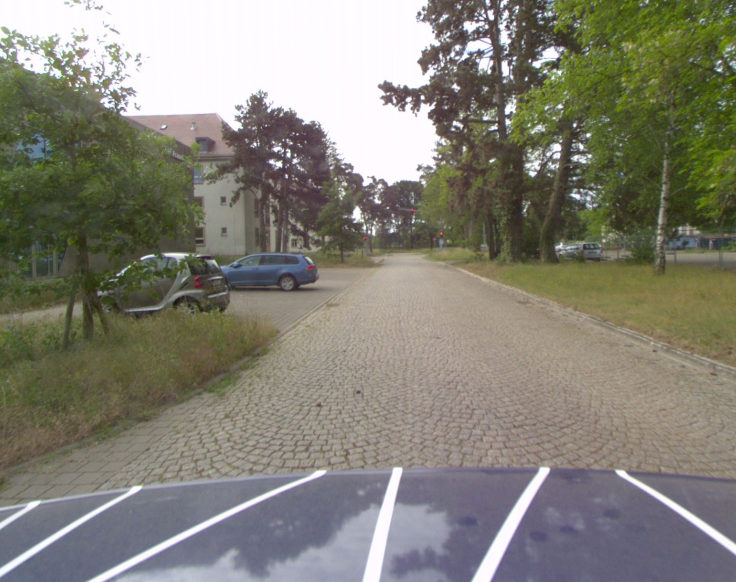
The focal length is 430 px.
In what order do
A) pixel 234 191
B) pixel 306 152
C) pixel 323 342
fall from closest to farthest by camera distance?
1. pixel 323 342
2. pixel 306 152
3. pixel 234 191

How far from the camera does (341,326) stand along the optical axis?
991 cm

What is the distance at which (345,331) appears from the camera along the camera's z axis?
30.4 feet

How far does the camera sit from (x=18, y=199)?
588cm

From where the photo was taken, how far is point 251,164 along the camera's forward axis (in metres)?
43.0

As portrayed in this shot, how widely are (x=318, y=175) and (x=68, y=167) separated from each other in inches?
1539

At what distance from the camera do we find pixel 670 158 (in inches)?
486

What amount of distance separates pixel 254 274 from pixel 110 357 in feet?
34.4

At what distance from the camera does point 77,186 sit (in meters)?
6.02

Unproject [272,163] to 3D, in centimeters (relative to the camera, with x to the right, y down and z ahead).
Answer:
(-1117, -1506, 5108)

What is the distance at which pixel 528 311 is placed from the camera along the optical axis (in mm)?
10862

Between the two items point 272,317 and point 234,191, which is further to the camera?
point 234,191

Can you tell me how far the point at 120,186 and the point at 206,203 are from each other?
149 feet

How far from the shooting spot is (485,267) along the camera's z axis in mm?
24698

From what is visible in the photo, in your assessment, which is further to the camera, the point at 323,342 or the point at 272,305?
the point at 272,305

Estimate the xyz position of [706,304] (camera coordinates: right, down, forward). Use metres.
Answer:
(7.10, 0.29, 8.69)

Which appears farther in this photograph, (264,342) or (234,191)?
(234,191)

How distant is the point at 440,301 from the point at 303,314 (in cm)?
404

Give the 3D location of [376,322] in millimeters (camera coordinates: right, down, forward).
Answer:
(210, 689, 9929)

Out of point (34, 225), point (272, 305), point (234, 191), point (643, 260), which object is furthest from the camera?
point (234, 191)

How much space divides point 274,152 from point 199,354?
38399 millimetres

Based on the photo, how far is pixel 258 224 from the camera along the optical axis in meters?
52.7

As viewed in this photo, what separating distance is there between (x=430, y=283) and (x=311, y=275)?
5220 millimetres
